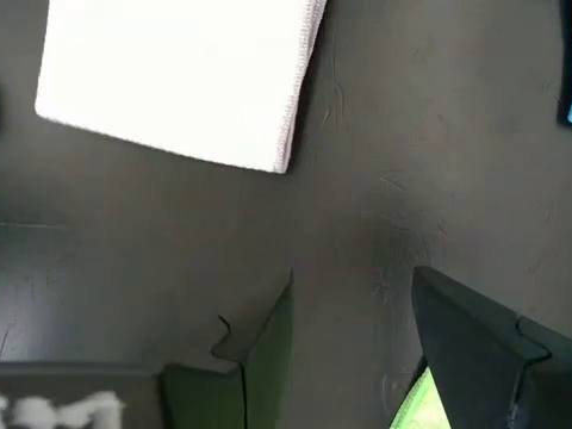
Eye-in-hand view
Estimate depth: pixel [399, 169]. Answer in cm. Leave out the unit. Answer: 24.0
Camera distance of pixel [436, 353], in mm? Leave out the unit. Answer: 86
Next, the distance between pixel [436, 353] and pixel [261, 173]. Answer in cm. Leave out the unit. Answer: 19.4
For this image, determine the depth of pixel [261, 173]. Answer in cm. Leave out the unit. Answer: 26.4
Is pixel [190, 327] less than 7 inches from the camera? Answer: No
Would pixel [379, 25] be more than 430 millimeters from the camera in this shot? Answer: No
